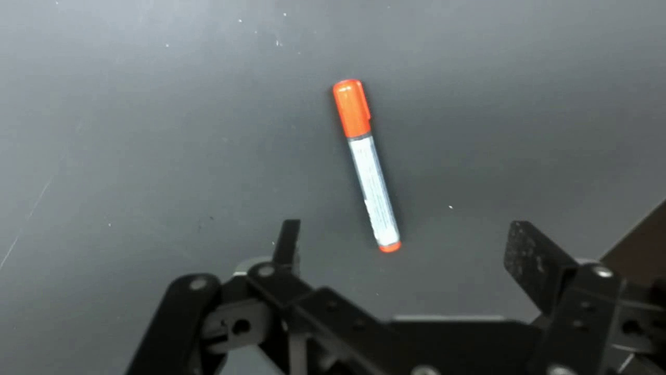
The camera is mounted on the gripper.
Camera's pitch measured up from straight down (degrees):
21°
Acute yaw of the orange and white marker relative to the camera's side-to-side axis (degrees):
73°
